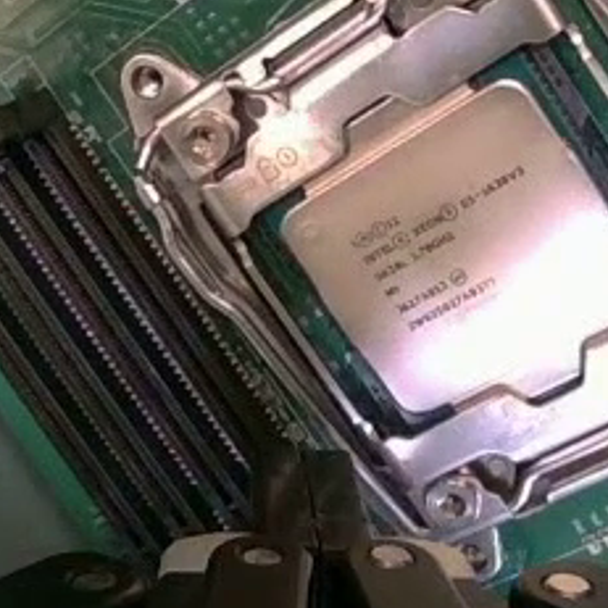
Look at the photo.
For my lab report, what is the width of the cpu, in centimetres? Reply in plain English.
To fit around the cpu, the fingers should spread 4.3 cm.
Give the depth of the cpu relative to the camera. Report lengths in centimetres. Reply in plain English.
The cpu has a depth from the camera of 15.1 cm.
